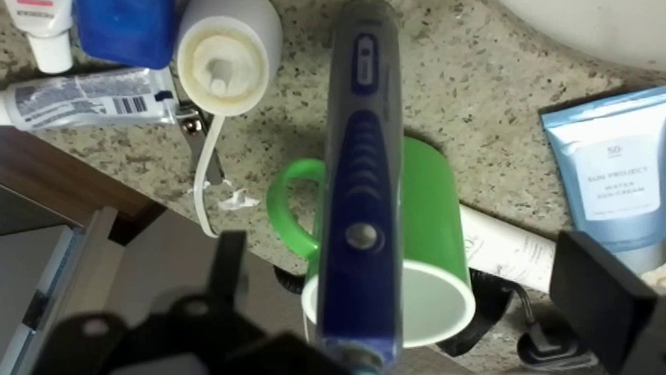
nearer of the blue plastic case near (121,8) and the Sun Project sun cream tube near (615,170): The blue plastic case
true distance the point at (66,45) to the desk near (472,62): 18 cm
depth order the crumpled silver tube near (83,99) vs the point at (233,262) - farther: The crumpled silver tube near (83,99)
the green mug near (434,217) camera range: 26 cm
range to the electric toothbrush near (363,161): 18 cm
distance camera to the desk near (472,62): 26 cm
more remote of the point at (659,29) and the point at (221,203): The point at (221,203)
